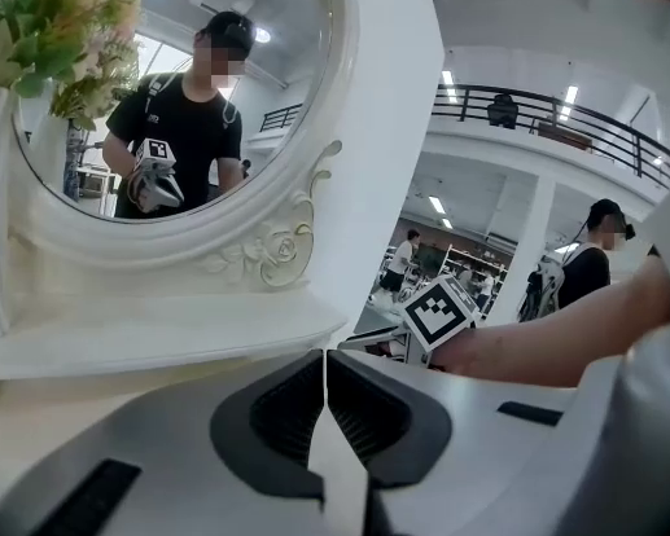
deeper of the spot at pixel column 423, row 86 and the spot at pixel column 290, row 268	The spot at pixel column 423, row 86.
camera-to-spot at pixel column 323, row 86 distance	26.1 cm.
the spot at pixel column 366, row 159 camera depth	45.7 cm.
the spot at pixel column 437, row 122 camera distance	211.9 cm.
